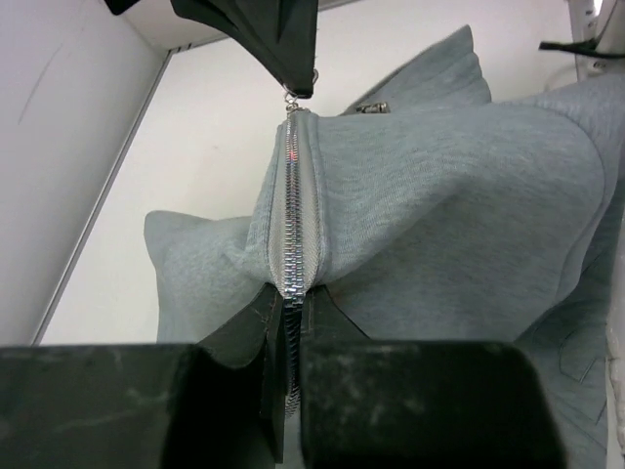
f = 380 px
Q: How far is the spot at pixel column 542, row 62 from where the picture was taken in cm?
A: Approx. 43.6 cm
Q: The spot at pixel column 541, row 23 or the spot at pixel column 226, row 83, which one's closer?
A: The spot at pixel column 541, row 23
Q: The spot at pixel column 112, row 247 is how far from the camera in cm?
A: Approx. 61.4 cm
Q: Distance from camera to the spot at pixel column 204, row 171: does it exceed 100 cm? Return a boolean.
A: False
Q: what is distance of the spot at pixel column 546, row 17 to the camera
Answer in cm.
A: Approx. 46.3 cm
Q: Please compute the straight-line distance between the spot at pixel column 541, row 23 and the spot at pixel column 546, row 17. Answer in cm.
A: Approx. 1.1 cm
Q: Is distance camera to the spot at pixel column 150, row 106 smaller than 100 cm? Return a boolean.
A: True
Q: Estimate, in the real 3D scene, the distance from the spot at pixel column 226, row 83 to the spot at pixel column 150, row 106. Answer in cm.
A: Approx. 18.9 cm
